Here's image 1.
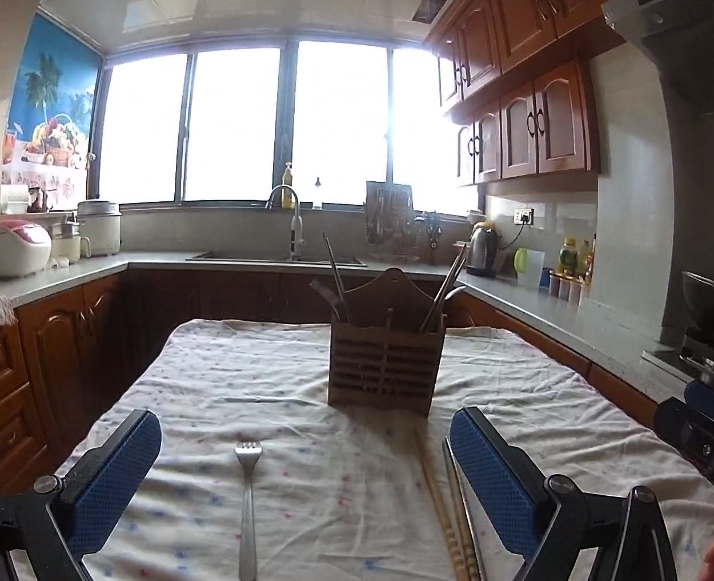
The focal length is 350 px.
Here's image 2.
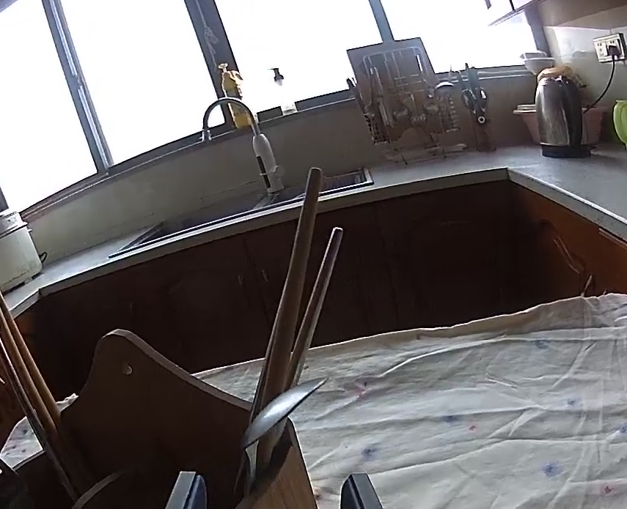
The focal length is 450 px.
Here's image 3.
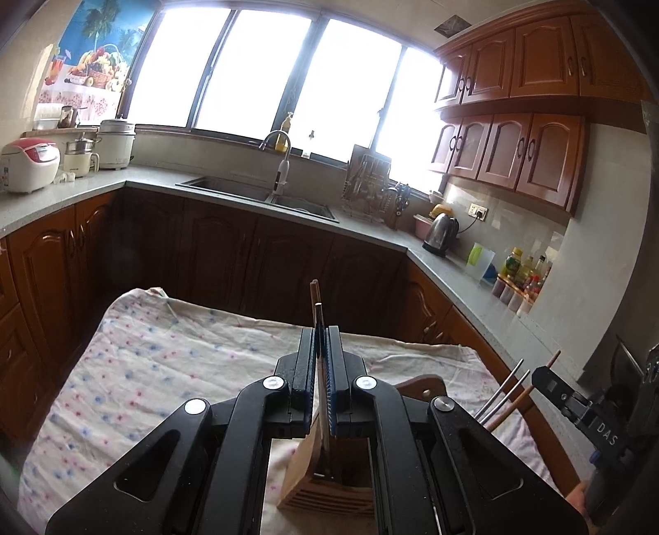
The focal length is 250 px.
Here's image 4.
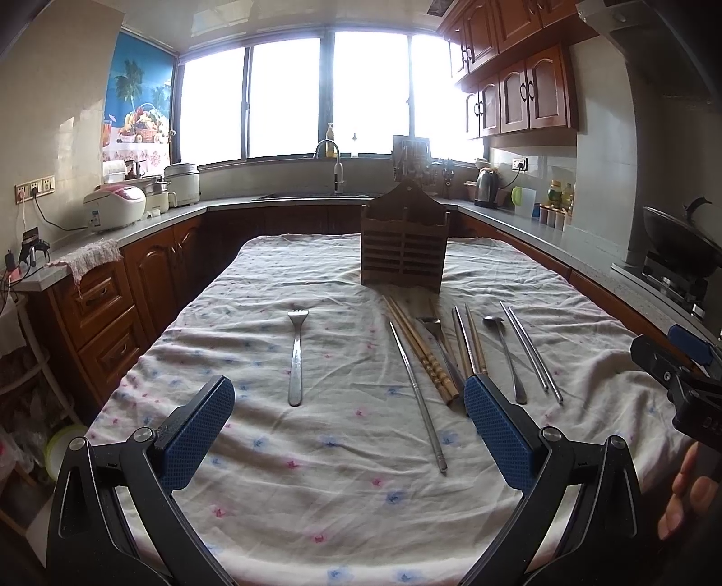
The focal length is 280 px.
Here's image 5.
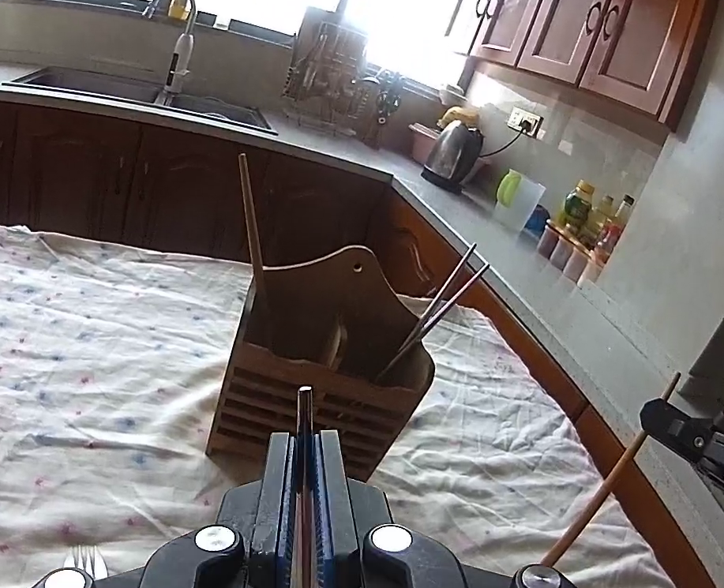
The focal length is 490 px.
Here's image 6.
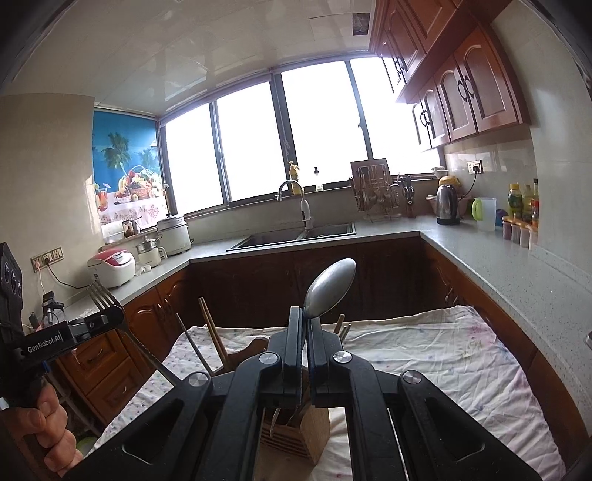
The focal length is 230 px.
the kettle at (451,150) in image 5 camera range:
151.1cm
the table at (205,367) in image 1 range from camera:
52.6cm
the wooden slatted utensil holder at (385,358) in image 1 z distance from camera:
44.7cm
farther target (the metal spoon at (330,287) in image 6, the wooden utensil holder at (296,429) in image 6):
the wooden utensil holder
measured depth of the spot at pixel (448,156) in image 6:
148.6cm
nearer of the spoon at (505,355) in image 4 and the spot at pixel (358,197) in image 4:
the spoon at (505,355) in image 4
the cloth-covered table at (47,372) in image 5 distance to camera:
36.2cm
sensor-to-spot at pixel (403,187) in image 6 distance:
139.5cm
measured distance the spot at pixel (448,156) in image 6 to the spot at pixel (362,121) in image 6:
79.2cm
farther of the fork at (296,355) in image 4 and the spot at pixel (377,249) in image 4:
the spot at pixel (377,249) in image 4
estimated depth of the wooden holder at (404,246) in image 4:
45.2cm
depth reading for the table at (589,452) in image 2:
25.9cm
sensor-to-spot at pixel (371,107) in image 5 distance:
167.9cm
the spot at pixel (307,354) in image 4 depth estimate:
31.0cm
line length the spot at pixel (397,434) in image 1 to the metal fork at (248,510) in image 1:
20.6cm
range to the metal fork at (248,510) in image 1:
25.1cm
